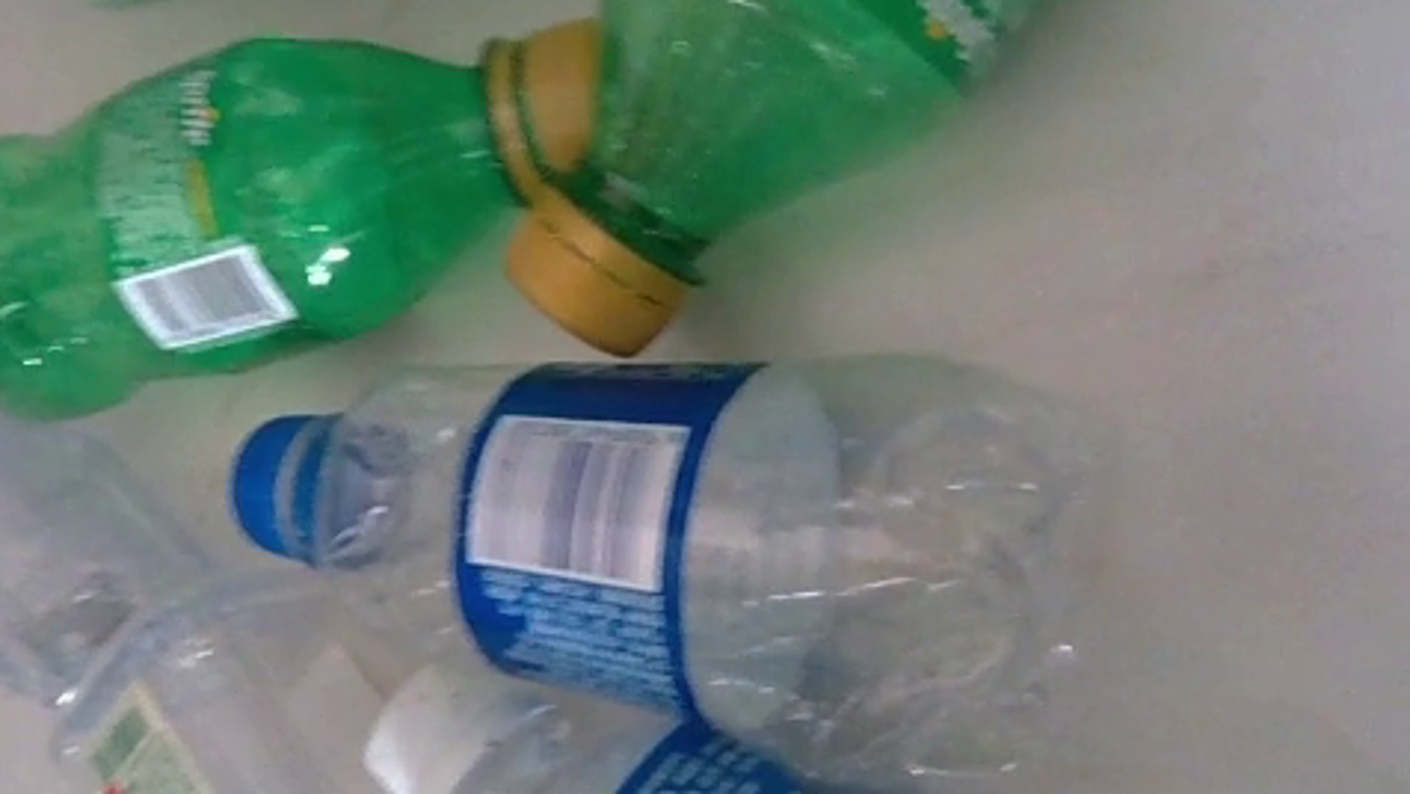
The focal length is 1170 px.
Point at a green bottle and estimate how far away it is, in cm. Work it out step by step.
Pixel: (265, 199)
Edges: (211, 58), (297, 347)
Size in the image = sqrt((297 - 211)^2 + (347 - 58)^2) = 302 px
Actual size: about 5.4 cm
Depth = focal length * actual size / size in the image = 1170 * 5.4 / 302 = 20.9 cm
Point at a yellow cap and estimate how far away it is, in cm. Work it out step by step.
Pixel: (611, 297)
Edges: (518, 229), (661, 330)
Size in the image = sqrt((661 - 518)^2 + (330 - 229)^2) = 175 px
Actual size: about 2.9 cm
Depth = focal length * actual size / size in the image = 1170 * 2.9 / 175 = 19.4 cm
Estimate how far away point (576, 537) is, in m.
0.173
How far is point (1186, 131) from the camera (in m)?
0.179
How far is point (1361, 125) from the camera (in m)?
0.167
